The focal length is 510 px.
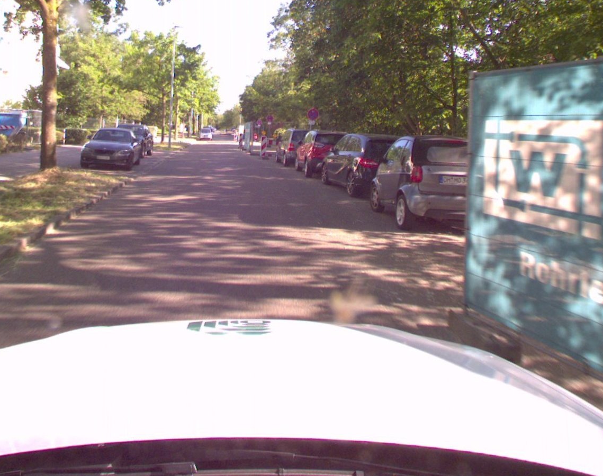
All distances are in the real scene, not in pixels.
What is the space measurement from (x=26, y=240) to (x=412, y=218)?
571 centimetres

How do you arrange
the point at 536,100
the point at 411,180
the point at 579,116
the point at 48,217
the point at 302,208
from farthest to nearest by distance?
the point at 302,208
the point at 411,180
the point at 48,217
the point at 536,100
the point at 579,116

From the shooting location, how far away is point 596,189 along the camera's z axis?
332cm

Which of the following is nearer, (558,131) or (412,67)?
(558,131)

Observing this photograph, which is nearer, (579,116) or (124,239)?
(579,116)

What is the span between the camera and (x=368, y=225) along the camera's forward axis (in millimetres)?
8927

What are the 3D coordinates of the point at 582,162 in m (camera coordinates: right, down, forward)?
(1.65, -0.48, 3.36)

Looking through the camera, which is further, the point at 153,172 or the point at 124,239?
the point at 153,172

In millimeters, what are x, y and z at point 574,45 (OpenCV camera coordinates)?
(4867, -3466, 9636)

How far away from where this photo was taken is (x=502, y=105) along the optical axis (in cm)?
385

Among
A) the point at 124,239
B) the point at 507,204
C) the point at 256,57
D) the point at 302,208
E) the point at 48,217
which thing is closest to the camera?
the point at 507,204

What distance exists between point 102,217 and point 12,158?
41.9 ft

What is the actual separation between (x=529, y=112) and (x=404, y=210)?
4999 millimetres

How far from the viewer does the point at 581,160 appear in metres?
3.37

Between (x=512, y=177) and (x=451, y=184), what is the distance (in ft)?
14.3

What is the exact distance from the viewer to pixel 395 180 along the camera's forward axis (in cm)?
917

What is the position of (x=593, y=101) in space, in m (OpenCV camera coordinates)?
(1.70, -0.82, 3.25)

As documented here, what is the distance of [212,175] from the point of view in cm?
1649

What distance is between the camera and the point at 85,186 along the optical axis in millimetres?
11223

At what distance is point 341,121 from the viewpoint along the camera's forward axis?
27.6 meters

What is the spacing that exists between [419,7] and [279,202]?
42.1 ft

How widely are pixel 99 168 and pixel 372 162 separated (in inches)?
382

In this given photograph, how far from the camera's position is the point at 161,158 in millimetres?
23801
